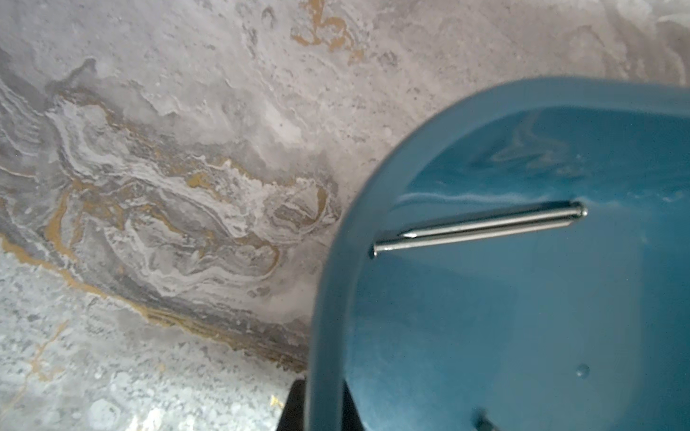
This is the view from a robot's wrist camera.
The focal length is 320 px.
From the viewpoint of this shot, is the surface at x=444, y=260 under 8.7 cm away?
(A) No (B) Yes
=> A
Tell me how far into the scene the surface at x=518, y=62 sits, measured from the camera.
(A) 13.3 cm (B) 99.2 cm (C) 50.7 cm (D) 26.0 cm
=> A
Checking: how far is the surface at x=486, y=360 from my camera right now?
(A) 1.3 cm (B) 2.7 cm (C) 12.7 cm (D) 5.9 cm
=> C
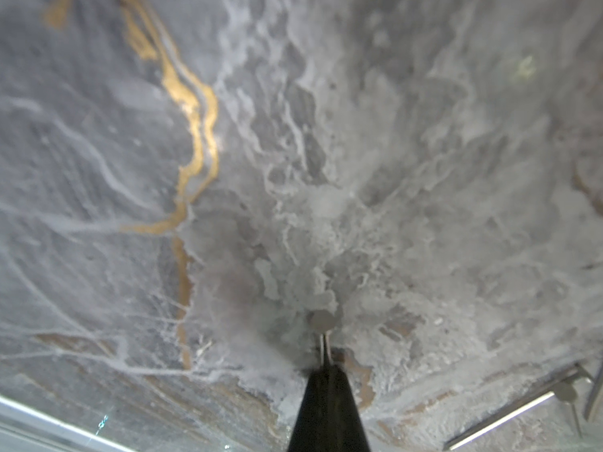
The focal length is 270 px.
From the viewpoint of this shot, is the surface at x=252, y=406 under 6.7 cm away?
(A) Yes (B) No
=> B
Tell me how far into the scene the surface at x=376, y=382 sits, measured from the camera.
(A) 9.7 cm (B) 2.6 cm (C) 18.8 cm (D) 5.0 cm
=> A
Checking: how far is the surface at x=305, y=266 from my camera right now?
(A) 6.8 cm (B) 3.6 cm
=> A
